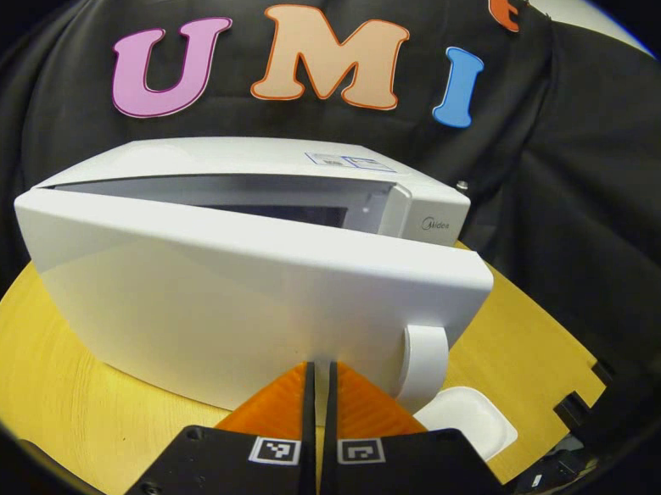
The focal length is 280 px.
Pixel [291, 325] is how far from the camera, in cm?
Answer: 12.2
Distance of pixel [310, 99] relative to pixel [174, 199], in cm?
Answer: 46.0
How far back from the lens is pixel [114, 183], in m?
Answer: 0.151
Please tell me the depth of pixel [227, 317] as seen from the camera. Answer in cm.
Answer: 12.1
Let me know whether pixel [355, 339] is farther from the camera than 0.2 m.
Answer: No.
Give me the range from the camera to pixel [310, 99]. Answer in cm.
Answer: 50.1
